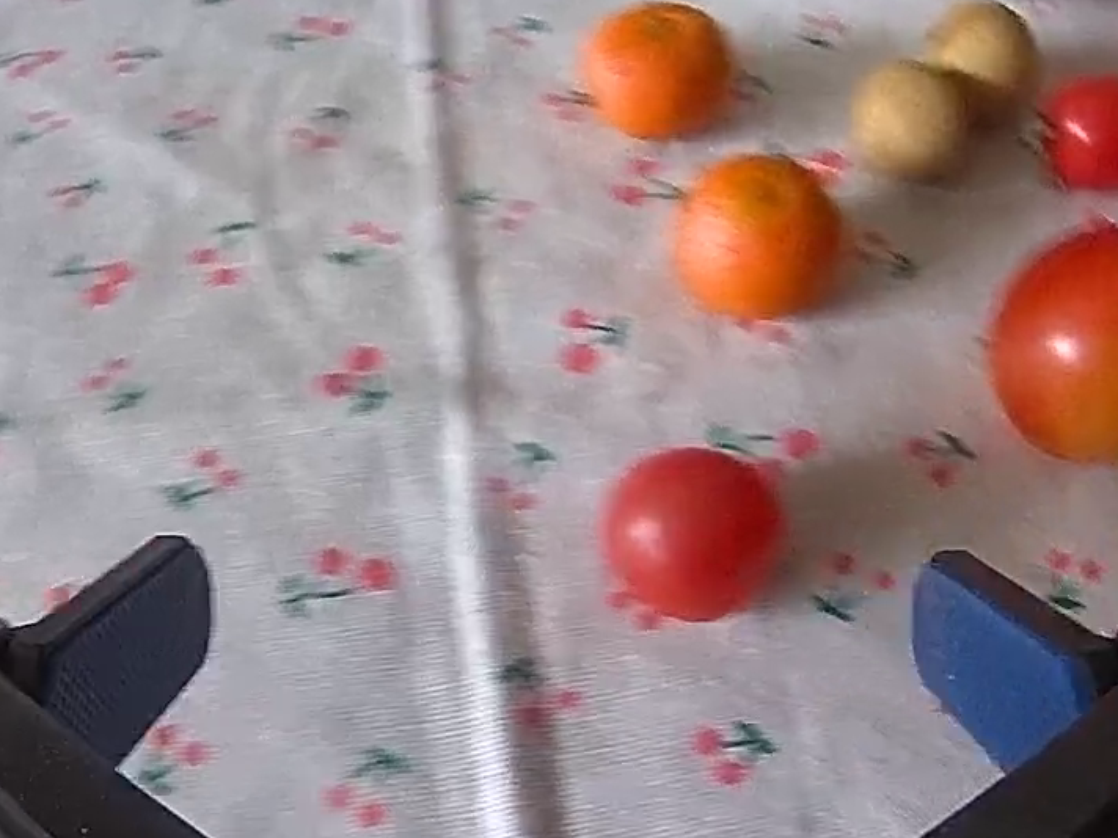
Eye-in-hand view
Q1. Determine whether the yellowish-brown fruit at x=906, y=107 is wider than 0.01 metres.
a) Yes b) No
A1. a)

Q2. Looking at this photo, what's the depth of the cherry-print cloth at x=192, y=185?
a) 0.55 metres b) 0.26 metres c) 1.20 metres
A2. b)

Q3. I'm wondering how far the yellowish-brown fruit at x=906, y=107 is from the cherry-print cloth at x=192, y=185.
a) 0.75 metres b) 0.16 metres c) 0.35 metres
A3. b)

